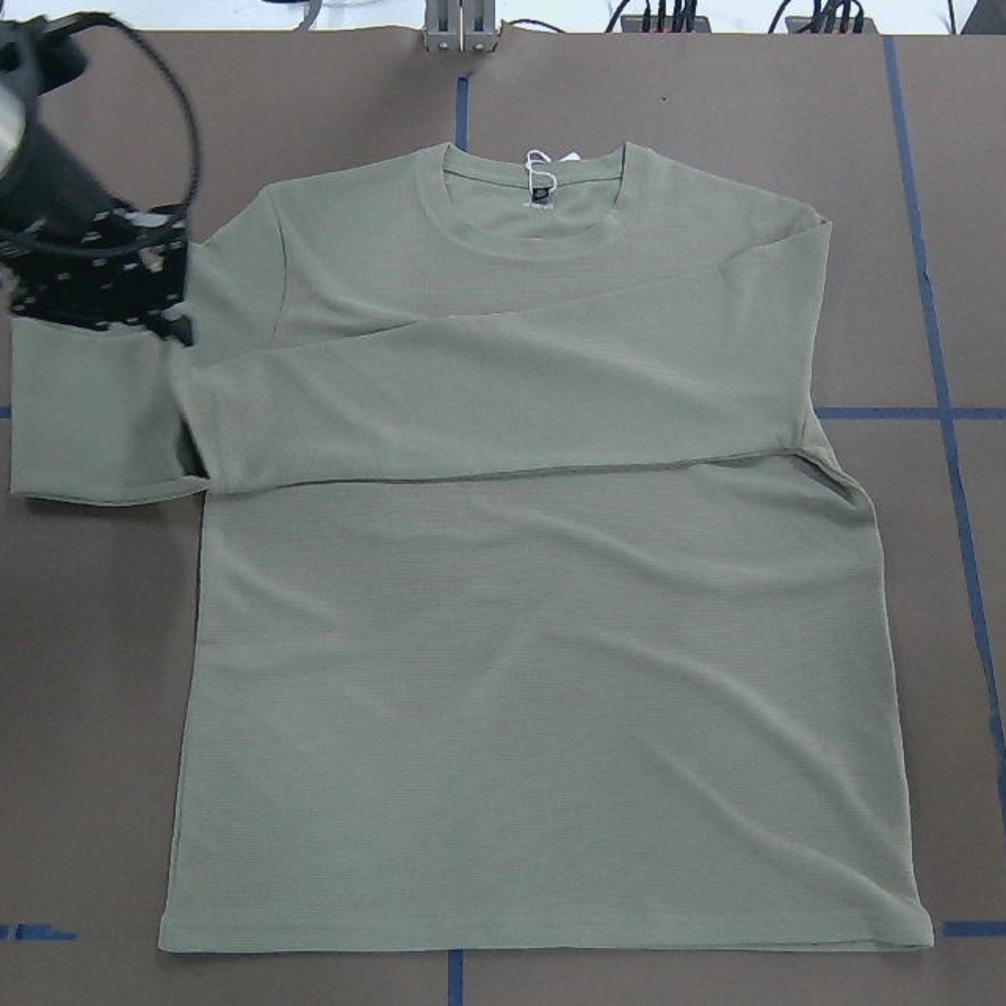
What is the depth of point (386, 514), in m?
0.861
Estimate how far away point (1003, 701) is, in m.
0.819
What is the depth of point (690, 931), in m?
0.756
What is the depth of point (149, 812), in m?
0.786
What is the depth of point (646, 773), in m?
0.793
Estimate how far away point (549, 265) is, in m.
0.945
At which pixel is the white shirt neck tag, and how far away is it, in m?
(539, 182), 0.975 m
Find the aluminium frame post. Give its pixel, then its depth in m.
(461, 16), 0.992 m
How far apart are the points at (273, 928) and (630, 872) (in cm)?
25.0
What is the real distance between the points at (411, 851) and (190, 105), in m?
0.709
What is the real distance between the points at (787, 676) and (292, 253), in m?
0.538
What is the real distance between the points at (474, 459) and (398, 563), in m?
0.103
